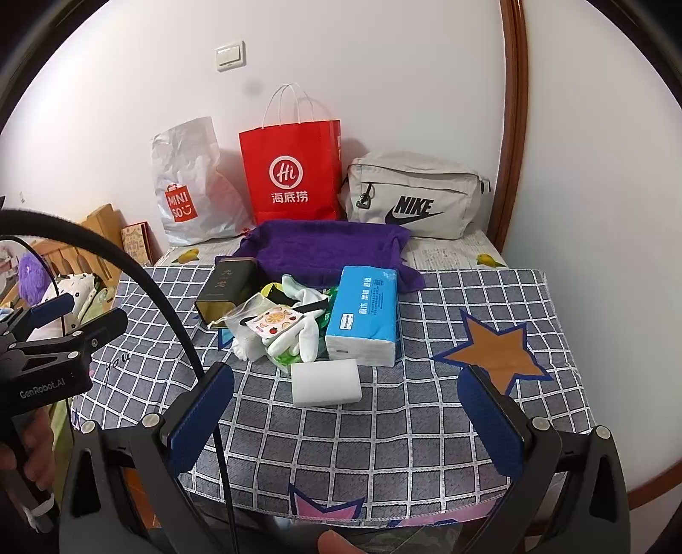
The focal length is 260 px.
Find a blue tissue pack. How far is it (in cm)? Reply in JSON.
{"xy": [361, 331], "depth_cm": 32.5}
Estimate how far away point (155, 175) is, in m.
0.488
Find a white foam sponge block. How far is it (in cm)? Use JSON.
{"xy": [318, 383], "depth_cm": 29.4}
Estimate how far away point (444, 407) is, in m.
0.282
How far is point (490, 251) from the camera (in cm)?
58.7
